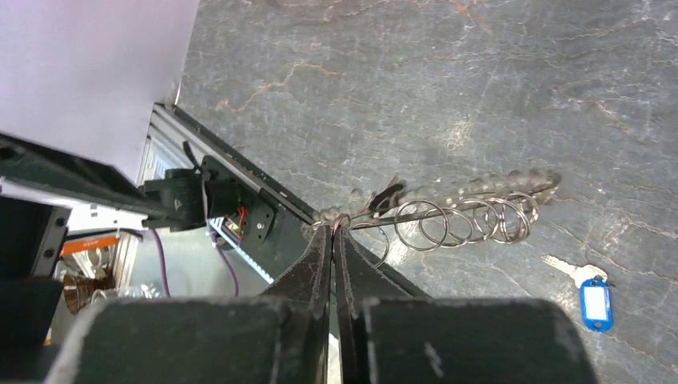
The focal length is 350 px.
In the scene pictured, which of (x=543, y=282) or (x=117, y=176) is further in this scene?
(x=543, y=282)

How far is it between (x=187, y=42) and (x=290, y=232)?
0.460 m

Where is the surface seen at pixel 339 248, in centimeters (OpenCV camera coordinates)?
(0.1, 1.9, 11.6)

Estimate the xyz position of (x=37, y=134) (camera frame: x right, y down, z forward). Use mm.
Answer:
(-533, -105, 607)

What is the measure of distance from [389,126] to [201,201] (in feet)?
0.944

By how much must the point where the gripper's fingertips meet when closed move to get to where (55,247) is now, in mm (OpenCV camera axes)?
(-176, 17, 66)

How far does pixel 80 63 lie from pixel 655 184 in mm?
817

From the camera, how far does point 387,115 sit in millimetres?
423

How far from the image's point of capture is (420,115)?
0.399 metres

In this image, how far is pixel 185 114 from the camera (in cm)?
66.9

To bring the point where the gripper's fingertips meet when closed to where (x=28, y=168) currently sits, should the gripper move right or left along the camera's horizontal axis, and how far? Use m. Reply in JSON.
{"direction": "left", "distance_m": 0.150}

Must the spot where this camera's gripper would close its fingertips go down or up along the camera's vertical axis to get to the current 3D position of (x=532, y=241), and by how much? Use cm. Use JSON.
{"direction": "down", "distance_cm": 3.1}

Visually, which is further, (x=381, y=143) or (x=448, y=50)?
(x=381, y=143)

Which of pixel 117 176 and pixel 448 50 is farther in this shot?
pixel 448 50

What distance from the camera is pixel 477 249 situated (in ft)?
1.222

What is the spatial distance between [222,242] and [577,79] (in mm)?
560

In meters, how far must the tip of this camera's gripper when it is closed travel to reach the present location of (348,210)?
0.314

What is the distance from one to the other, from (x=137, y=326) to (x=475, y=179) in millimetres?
376

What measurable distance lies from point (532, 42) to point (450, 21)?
0.089 metres

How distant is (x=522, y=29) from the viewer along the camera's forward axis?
33.4 centimetres

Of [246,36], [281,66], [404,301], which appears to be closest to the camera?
[404,301]

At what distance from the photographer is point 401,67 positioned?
40.8 centimetres

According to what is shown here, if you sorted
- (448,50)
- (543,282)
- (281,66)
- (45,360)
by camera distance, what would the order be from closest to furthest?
(45,360) → (543,282) → (448,50) → (281,66)

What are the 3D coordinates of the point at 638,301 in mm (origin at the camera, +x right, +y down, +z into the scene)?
(263, 95, 298)

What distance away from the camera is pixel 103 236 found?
30.26 inches

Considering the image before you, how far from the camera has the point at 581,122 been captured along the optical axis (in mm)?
312

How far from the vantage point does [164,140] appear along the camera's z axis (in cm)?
71.7
